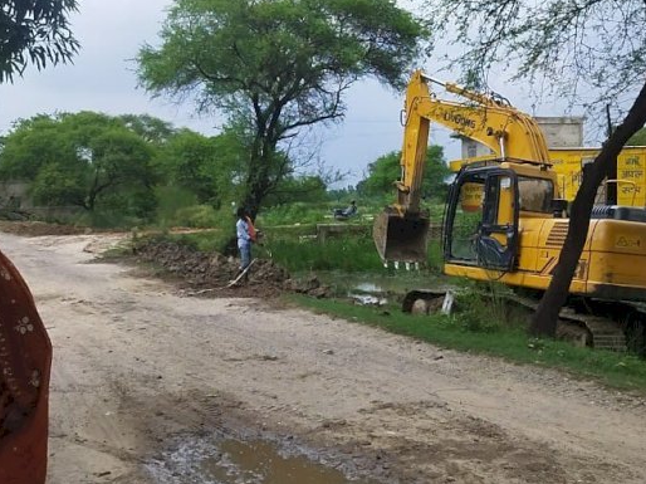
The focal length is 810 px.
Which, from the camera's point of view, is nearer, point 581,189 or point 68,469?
point 68,469

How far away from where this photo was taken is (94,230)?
3880 centimetres

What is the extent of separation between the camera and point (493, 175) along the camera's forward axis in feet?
40.0

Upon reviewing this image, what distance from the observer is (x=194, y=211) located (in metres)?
39.9

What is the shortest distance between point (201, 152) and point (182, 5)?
70.2 feet

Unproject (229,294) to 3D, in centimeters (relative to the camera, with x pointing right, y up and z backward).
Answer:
(-180, -102, -1568)

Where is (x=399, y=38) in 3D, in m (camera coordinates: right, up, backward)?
(2.09, 5.57, -22.11)

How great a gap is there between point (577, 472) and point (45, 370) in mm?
3430

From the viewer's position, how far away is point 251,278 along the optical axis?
55.6ft

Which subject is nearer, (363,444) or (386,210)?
(363,444)

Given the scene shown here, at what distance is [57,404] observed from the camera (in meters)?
7.51

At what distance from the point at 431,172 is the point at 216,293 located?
144 ft

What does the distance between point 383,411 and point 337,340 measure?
370 centimetres

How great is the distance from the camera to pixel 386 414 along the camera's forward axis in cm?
685

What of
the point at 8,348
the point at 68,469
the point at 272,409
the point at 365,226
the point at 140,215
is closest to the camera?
the point at 8,348

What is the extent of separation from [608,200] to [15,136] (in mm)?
43129

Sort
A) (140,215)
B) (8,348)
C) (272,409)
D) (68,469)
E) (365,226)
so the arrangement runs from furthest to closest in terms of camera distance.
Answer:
(140,215)
(365,226)
(272,409)
(68,469)
(8,348)

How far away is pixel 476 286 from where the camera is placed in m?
12.6

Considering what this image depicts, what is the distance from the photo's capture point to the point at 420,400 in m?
7.30

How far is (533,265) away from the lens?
1148cm

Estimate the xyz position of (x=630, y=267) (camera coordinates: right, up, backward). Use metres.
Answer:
(3.90, -0.32, -10.04)

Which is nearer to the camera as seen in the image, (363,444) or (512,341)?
(363,444)

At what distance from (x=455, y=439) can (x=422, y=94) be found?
10031 mm
